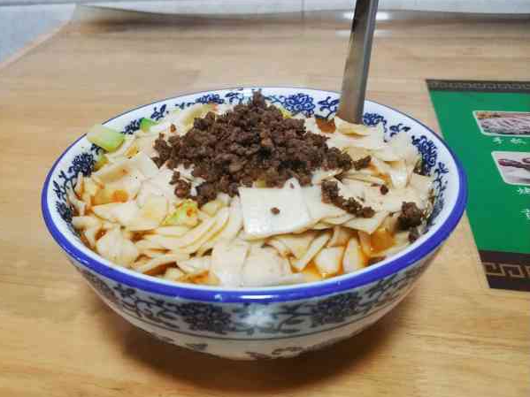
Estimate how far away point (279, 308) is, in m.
0.229
